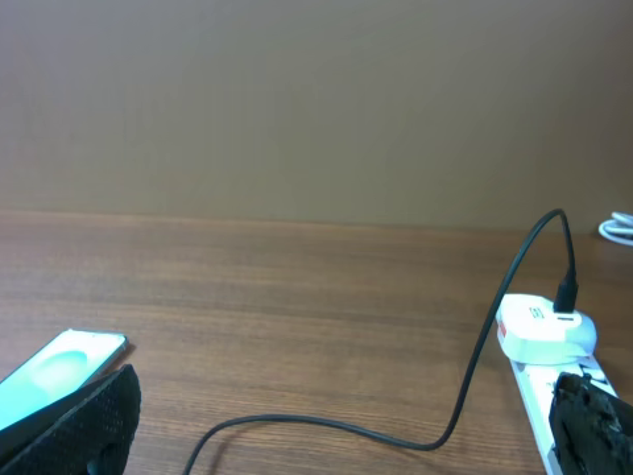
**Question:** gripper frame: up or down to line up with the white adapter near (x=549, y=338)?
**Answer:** down

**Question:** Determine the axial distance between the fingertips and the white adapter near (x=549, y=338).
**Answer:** approximately 19.3 cm

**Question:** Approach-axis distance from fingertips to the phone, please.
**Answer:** approximately 22.0 cm

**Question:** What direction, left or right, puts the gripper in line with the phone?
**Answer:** left

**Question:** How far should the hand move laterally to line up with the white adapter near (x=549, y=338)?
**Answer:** right: 15.4 cm

